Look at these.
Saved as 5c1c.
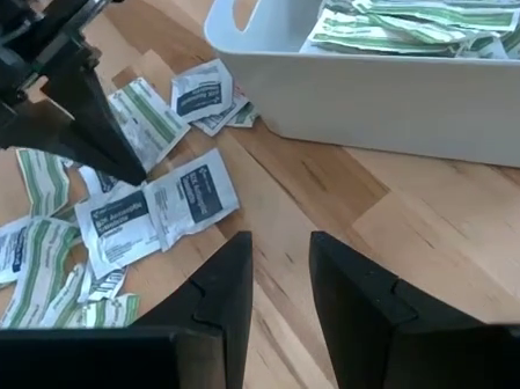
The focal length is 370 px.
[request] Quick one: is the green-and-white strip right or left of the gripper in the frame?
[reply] Left
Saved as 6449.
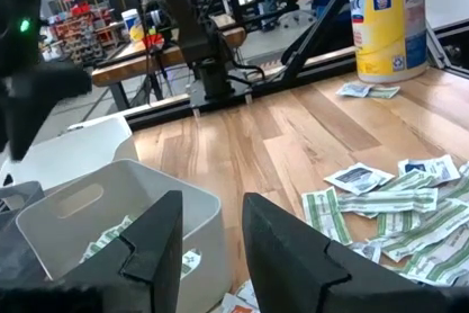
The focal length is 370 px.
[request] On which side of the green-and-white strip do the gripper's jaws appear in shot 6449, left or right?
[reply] Left
